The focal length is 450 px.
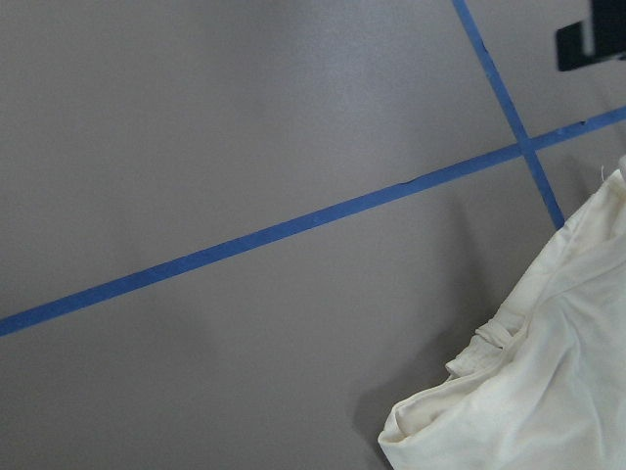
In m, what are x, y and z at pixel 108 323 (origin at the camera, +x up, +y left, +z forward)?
(-0.053, 0.127, 0.281)

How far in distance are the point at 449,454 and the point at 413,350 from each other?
65 millimetres

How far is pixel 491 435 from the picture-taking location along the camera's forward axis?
28.0 cm

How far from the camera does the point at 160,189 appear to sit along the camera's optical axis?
0.980 ft

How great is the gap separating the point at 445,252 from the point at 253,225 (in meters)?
0.133

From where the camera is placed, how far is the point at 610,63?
35.5 centimetres

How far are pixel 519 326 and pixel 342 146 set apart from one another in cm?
17.0

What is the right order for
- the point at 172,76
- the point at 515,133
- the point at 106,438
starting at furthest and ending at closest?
the point at 515,133
the point at 172,76
the point at 106,438

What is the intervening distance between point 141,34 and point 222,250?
0.162m

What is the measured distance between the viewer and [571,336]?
1.005ft

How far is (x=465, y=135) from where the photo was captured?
33.0 centimetres

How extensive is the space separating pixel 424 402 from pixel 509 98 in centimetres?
22.8

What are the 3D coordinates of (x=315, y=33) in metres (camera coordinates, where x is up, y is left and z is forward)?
(0.148, -0.001, 0.330)

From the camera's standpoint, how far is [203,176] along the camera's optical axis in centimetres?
30.4

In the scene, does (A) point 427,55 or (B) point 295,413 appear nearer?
(B) point 295,413

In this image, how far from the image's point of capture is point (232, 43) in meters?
0.322

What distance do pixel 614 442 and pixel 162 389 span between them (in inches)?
11.46

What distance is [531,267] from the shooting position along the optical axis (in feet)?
1.028

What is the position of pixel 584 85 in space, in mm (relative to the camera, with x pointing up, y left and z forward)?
(117, -209, 349)

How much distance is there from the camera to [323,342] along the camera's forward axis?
0.965 feet

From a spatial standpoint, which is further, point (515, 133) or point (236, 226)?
point (515, 133)

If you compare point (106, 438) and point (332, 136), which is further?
point (332, 136)

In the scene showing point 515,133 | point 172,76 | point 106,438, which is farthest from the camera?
point 515,133
